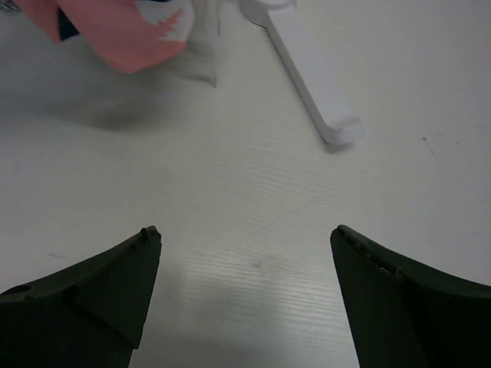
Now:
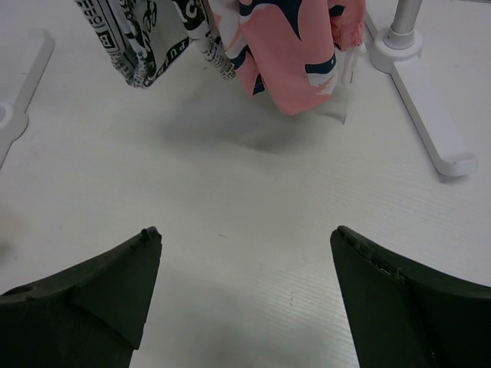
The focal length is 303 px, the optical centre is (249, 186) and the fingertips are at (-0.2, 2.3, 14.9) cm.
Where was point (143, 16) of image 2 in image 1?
out of view
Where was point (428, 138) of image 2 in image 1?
[311, 102]
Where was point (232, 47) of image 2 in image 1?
out of view
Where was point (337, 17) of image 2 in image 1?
out of view
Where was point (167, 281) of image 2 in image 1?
out of view
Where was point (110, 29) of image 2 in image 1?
out of view
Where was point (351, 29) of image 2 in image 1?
out of view
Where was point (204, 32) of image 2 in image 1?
out of view
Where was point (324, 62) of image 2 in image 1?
out of view
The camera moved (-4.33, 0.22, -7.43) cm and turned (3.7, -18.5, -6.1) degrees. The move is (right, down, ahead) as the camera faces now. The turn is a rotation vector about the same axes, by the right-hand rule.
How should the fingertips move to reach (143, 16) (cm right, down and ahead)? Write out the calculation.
In image 1: out of view, so can't triangulate
Estimated depth ≈ 21.6 cm
Right of the camera ≈ -7.7 cm
Down from the camera ≈ -12.3 cm
Offset = (right, down, depth) − fingertips = (-7.7, -12.3, 21.6) − (-0.2, 2.3, 14.9) = (-7.5, -14.6, 6.7) cm
Is that point where the fingertips would close? no
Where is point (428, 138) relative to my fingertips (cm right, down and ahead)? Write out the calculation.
In image 1: (311, 102)
Lens distortion: small
Corrected for the turn = (311, 102) rotated by (-3.7, 18.5, 6.1) degrees = (431, 126)
Disparity in y = 126 − 138 = -12 px
Pixels from centre = 126 − 186 = -60 px
Depth = (focal length × move down − pixels from centre × move ahead) / disparity = (303 × 0.22 − (-60) × (-7.43)) / (-12) = (66.66 − 445.8) / (-12) = -379.14 / (-12) = 31.6 cm
Right of the camera ≈ 18.9 cm
Down from the camera ≈ -5.0 cm
Offset = (right, down, depth) − fingertips = (18.9, -5.0, 31.6) − (-0.2, 2.3, 14.9) = (19.1, -7.3, 16.7) cm
Is that point where the fingertips would close? no
